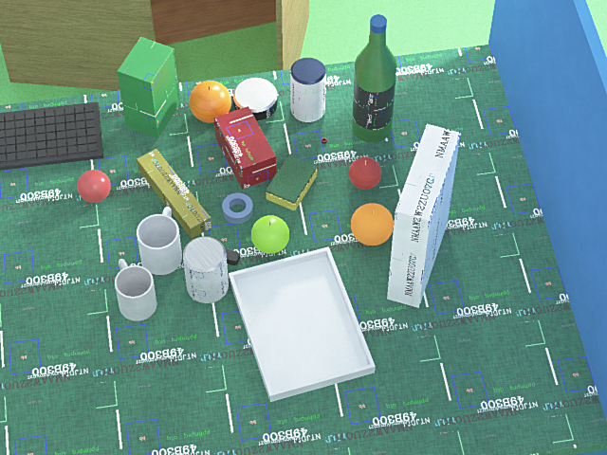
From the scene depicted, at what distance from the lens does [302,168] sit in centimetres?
270.8

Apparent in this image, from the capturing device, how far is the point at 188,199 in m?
2.66

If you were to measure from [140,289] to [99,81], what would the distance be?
1.33m

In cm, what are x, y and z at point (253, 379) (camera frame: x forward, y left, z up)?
(249.6, 8.5, -26.0)

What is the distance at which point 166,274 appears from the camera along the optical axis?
2614 millimetres

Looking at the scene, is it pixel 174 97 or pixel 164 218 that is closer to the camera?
pixel 164 218

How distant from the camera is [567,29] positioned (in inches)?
93.33

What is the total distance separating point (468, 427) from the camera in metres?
2.45

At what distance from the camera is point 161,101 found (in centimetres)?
273.3

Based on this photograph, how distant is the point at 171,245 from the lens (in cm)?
255.2

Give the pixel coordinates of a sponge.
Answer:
(291, 182)

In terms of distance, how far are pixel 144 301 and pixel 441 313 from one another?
1.702ft

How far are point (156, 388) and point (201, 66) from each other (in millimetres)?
1558

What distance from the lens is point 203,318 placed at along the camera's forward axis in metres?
2.56

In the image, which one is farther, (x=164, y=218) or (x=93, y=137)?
(x=93, y=137)

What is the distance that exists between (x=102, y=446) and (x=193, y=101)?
2.298 ft

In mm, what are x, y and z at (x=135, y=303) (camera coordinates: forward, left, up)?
(2512, 289, -131)
